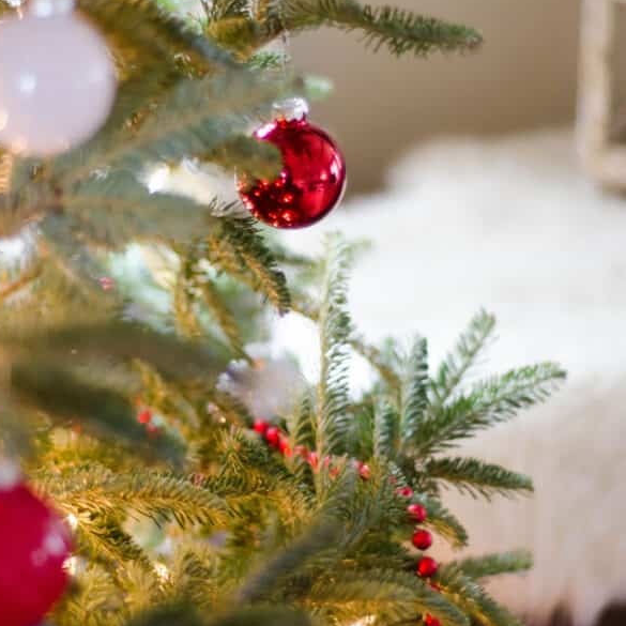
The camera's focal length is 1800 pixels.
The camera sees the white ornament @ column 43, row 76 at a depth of eighty-three centimetres.
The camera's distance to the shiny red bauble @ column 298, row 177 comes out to one hundred eight centimetres.
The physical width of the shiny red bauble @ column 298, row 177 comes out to seven centimetres.
